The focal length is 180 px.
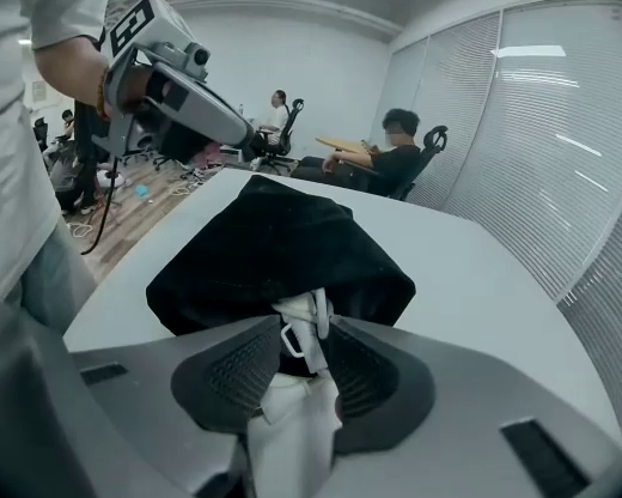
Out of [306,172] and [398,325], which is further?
[306,172]

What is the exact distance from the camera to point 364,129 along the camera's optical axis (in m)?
2.806

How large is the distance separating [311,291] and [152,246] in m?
0.232

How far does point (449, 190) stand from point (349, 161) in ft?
2.937

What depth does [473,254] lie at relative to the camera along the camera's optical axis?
389 millimetres

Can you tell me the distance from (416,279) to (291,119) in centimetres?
268.7

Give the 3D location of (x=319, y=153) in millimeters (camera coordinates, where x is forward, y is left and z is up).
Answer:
(3105, -175, 1754)

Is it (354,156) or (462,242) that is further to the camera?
(354,156)

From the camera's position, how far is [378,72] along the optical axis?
7.199ft

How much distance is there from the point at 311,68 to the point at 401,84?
1.492m

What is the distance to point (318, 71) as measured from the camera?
222.6 centimetres

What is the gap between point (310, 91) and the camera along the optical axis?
95.96 inches

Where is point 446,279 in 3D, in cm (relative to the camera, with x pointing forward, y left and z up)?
(28.9, -24.5, -5.9)

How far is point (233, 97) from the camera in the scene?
2.407 m

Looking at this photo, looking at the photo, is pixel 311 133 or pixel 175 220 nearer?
pixel 175 220

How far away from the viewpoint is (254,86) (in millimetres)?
2333

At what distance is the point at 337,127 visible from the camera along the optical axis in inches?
110.53

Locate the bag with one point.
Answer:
[282,247]
